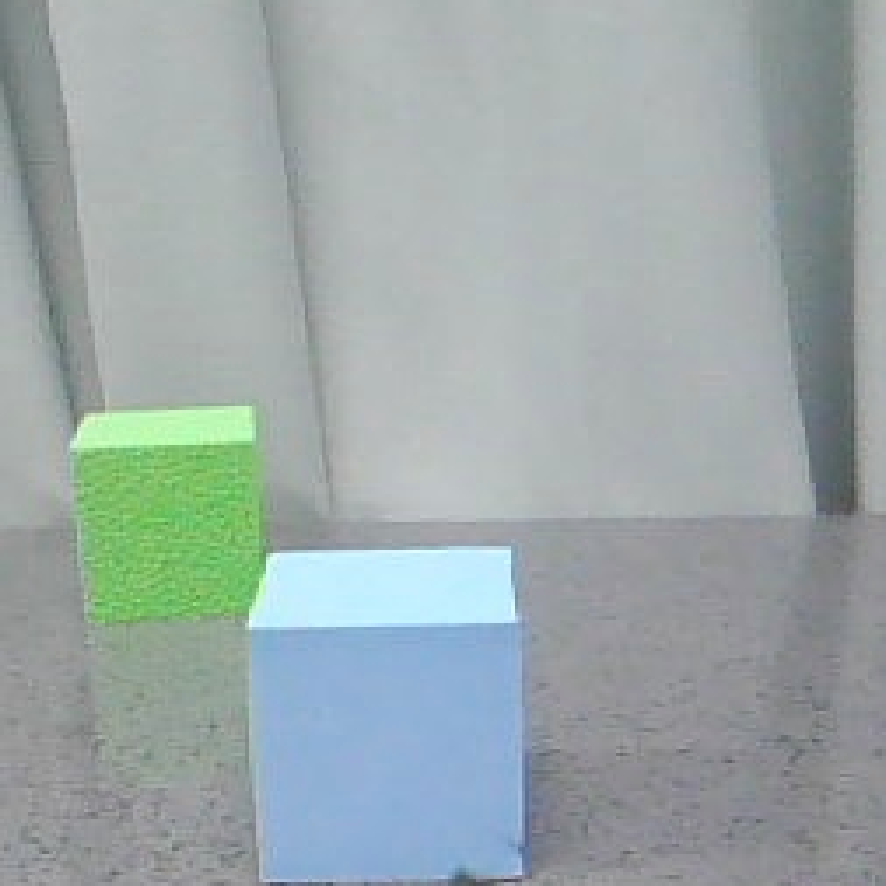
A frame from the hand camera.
[request] What gripper opening do I need for the smooth blue block at (x=390, y=712)?
(A) 9.8cm
(B) 5.9cm
(C) 26.5cm
(D) 16.1cm
[reply] B
[request] distance camera the smooth blue block at (x=390, y=712)
(A) 52.9cm
(B) 37.3cm
[reply] B
